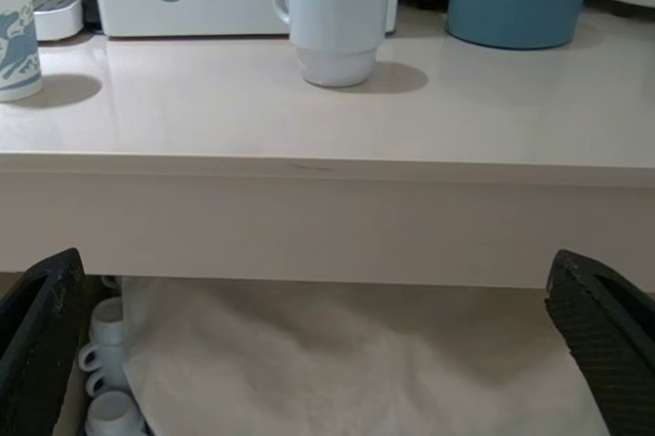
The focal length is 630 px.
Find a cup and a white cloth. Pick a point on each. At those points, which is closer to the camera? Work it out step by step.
Cup: at (331, 0), depth ≈ 45.6 cm
White cloth: at (375, 418), depth ≈ 70.2 cm
Compare the depths: 45.6 < 70.2
Closer: cup
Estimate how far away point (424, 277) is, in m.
0.464
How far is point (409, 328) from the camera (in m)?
0.687
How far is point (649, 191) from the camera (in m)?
0.404
